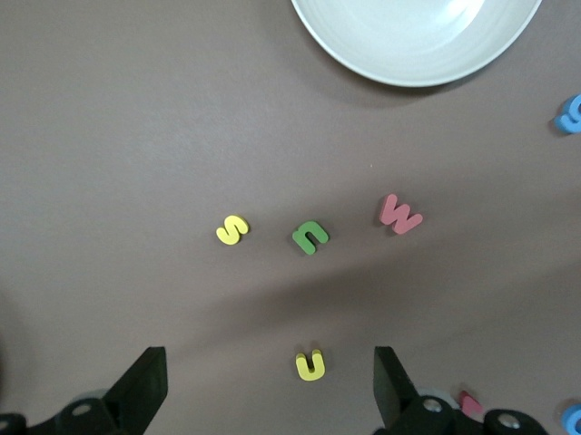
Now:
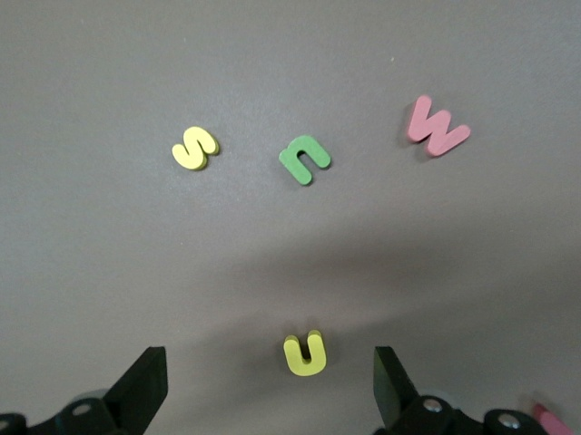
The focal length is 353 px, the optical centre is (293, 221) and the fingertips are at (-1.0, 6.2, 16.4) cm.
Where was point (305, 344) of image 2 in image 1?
[310, 359]
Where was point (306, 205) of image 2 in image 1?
[310, 267]
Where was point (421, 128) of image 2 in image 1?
[390, 216]
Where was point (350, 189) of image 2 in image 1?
[341, 256]
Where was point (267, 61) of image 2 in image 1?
[284, 169]
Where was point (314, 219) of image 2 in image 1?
[316, 277]
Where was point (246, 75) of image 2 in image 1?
[269, 179]
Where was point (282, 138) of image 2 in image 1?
[295, 223]
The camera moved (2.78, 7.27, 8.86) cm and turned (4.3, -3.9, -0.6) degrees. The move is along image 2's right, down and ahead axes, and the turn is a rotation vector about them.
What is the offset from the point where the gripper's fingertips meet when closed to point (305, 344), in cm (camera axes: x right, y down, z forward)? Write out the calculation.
Match in image 1: (310, 359)
Lens distortion: small
Corrected for the turn = (310, 359) rotated by (-4.3, 3.9, 0.6) degrees = (334, 392)
Parallax in y = 392 − 344 = 48 px
Pixels from centre = 392 − 221 = 171 px
Depth = (focal length × move down − pixels from centre × move ahead) ÷ parallax = (353 × 7.27 − 171 × 8.86) ÷ 48 = (2566.31 − 1515.06) ÷ 48 = 1051.25 ÷ 48 = 21.9 cm
Right of the camera = (x − centre x) × depth ÷ focal length = (305 − 293) × 21.9 ÷ 353 = 0.7 cm
Down from the camera = (y − centre y) × depth ÷ focal length = (344 − 221) × 21.9 ÷ 353 = 7.6 cm
Offset = (right, down, depth) − fingertips = (0.7, 7.6, 21.9) − (-1.0, 6.2, 16.4) = (1.7, 1.4, 5.5) cm
Between the fingers? no
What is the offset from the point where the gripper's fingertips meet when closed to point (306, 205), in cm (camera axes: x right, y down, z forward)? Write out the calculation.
Match in image 1: (310, 267)
Lens distortion: small
Corrected for the turn = (310, 267) rotated by (-4.3, 3.9, 0.6) degrees = (334, 295)
Parallax in y = 295 − 205 = 90 px
Pixels from centre = 295 − 221 = 74 px
Depth = (focal length × move down − pixels from centre × move ahead) ÷ parallax = (353 × 7.27 − 74 × 8.86) ÷ 90 = (2566.31 − 655.64) ÷ 90 = 1910.67 ÷ 90 = 21.2 cm
Right of the camera = (x − centre x) × depth ÷ focal length = (306 − 293) × 21.2 ÷ 353 = 0.8 cm
Down from the camera = (y − centre y) × depth ÷ focal length = (205 − 221) × 21.2 ÷ 353 = -1.0 cm
Offset = (right, down, depth) − fingertips = (0.8, -1.0, 21.2) − (-1.0, 6.2, 16.4) = (1.8, -7.2, 4.8) cm
Between the fingers? no
